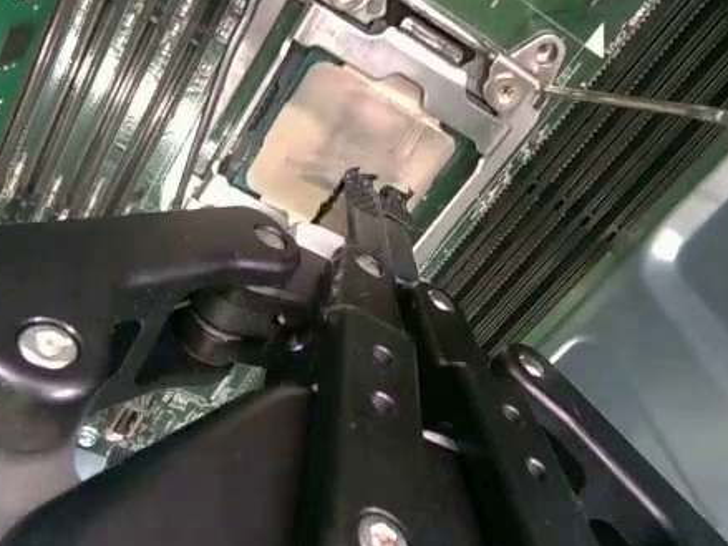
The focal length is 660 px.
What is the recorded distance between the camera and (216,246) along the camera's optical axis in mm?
101

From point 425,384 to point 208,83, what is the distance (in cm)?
9.4

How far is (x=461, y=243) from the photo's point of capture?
190 mm

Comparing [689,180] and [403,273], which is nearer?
[403,273]

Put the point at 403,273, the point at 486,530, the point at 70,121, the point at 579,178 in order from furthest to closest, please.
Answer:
the point at 579,178 → the point at 70,121 → the point at 403,273 → the point at 486,530

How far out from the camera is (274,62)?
0.155 m

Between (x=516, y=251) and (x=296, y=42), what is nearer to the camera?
(x=296, y=42)

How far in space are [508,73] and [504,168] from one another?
0.088 ft

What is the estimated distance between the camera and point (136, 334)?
0.092 metres

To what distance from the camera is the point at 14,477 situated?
0.063 meters

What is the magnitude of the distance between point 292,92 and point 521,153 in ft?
0.210

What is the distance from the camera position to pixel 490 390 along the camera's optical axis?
0.328ft

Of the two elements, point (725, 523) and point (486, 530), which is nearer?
point (486, 530)

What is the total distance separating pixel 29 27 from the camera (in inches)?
5.24

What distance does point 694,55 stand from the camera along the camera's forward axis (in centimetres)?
16.7

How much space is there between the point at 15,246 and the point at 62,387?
0.075 feet

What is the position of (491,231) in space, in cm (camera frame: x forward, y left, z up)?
(19.0, -3.6, 1.2)

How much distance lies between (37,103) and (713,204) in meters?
0.182

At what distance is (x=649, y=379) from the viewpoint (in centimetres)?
18.0

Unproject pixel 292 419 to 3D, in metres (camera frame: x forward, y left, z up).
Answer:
(0.081, 0.009, -0.018)

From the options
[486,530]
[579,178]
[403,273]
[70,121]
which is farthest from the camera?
[579,178]

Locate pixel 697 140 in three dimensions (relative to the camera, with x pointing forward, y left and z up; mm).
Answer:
(180, -89, 35)

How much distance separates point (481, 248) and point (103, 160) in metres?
0.107
